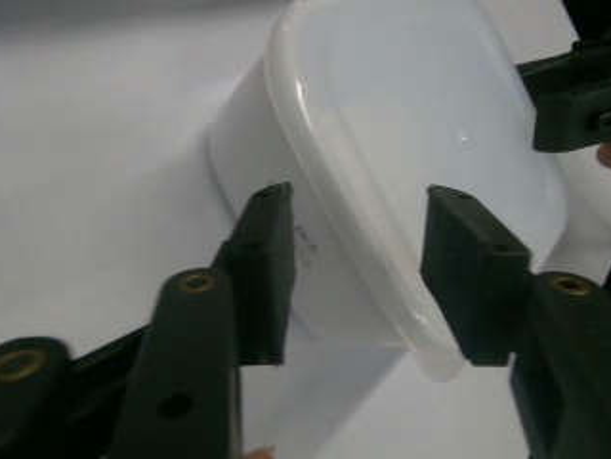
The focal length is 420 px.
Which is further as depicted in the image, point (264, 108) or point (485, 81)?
point (485, 81)

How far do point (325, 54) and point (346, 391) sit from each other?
0.404ft

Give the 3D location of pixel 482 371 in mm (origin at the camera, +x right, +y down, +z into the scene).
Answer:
(94, 76, 213)

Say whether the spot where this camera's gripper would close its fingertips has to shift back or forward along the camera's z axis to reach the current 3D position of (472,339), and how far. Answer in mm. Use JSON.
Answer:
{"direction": "back", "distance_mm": 33}

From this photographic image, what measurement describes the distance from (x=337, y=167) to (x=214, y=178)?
61mm

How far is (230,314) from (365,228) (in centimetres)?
5.4

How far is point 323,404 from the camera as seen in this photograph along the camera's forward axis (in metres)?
0.156

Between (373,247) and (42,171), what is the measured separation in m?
0.097

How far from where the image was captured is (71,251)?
12.3 centimetres

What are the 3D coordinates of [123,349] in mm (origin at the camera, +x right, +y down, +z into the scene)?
(-29, 19, 68)

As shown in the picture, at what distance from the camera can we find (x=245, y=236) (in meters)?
0.081

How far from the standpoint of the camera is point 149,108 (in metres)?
0.146

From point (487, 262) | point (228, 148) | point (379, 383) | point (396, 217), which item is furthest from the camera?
point (379, 383)

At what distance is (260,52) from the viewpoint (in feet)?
0.591

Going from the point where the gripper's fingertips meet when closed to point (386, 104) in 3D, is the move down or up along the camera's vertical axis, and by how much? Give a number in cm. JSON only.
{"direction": "up", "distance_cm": 3.4}

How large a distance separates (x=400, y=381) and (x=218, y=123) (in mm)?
131

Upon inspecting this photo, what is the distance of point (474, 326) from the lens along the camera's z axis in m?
0.074

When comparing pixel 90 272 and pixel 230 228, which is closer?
pixel 90 272

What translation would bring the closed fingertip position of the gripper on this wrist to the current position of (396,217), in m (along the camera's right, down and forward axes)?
(0.014, 0.001, 0.009)

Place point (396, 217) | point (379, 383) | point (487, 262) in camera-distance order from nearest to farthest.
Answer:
point (487, 262)
point (396, 217)
point (379, 383)

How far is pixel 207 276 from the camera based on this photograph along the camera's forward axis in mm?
76

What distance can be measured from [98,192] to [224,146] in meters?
0.042

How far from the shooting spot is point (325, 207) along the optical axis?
0.112 meters

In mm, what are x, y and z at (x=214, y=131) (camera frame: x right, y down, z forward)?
(-32, -35, 152)

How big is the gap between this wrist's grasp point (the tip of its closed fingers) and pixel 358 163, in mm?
15

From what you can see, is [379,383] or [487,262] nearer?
[487,262]

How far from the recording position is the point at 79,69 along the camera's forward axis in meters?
0.136
